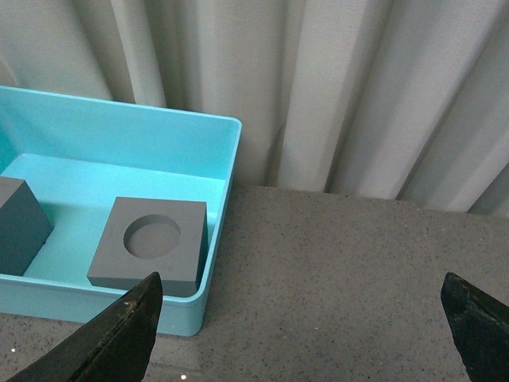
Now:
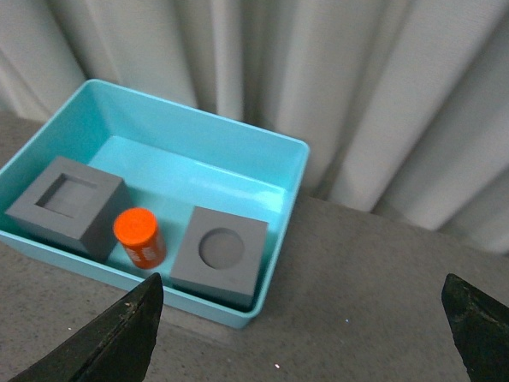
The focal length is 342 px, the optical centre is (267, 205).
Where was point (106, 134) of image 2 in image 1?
[11, 152]
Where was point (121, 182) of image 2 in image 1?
[23, 184]
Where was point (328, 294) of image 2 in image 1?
[291, 279]
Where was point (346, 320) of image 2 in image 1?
[317, 304]
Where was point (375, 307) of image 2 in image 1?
[347, 284]
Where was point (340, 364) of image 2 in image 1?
[320, 354]
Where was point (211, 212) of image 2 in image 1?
[137, 201]
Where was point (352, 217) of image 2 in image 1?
[304, 199]
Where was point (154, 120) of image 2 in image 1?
[65, 124]
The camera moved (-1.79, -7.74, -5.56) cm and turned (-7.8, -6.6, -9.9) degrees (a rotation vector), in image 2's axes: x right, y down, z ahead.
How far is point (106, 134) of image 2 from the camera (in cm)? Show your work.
Match in image 1: (11, 152)
Lens distortion: small
Corrected for the turn = (11, 152) rotated by (7.8, 6.6, 9.9) degrees = (75, 70)
Disparity in y = 70 − 134 = -64 px
Pixels from centre = 70 − 205 = -135 px
Depth = (focal length × move down − pixels from centre × move ahead) / disparity = (342 × (-7.74) − (-135) × (-5.56)) / (-64) = (-2647.08 − 750.6) / (-64) = -3397.68 / (-64) = 53.1 cm
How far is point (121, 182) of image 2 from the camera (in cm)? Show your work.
Match in image 1: (23, 184)
Lens distortion: small
Corrected for the turn = (23, 184) rotated by (7.8, 6.6, 9.9) degrees = (84, 103)
Disparity in y = 103 − 182 = -79 px
Pixels from centre = 103 − 205 = -102 px
Depth = (focal length × move down − pixels from centre × move ahead) / disparity = (342 × (-7.74) − (-102) × (-5.56)) / (-79) = (-2647.08 − 567.12) / (-79) = -3214.2 / (-79) = 40.7 cm
